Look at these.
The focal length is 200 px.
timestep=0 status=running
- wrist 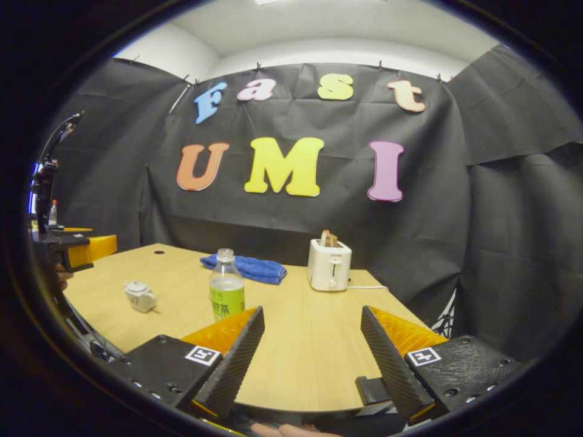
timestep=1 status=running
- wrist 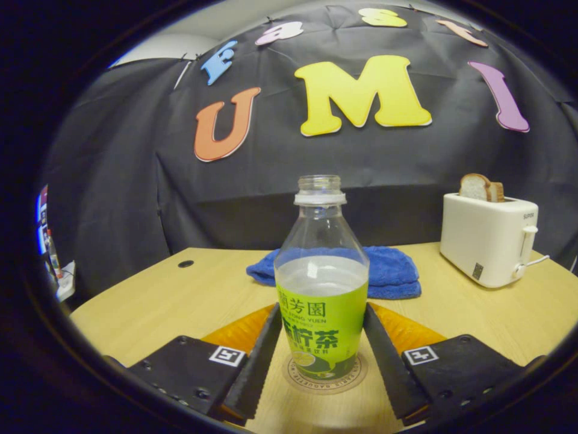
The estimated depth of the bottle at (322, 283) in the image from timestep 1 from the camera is 94 mm.
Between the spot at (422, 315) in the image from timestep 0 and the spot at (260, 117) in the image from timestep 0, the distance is 1416 mm.
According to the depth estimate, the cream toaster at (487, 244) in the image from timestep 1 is 177 mm from the camera.
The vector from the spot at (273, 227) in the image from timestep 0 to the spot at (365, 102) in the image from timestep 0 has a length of 862 mm.
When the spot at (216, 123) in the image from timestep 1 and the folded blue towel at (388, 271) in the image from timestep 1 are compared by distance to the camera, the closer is the folded blue towel at (388, 271) in the image from timestep 1.
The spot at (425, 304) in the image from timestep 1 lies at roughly 208 mm from the camera.
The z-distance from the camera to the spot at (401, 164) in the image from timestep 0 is 723 mm.
